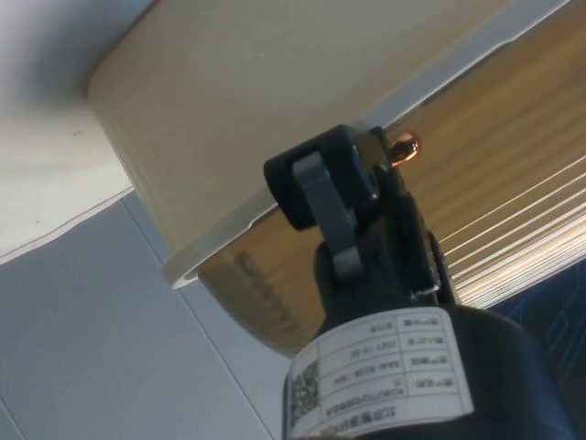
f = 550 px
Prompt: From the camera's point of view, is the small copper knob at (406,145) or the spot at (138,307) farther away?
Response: The spot at (138,307)

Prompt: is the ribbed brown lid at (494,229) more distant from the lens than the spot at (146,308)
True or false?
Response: False

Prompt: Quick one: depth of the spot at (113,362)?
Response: 1.212 metres

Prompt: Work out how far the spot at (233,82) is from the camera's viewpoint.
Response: 0.296 metres

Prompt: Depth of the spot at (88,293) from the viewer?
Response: 1.220 metres

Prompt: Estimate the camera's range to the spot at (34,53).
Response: 0.295 metres

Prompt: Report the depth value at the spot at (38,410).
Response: 1.171 metres

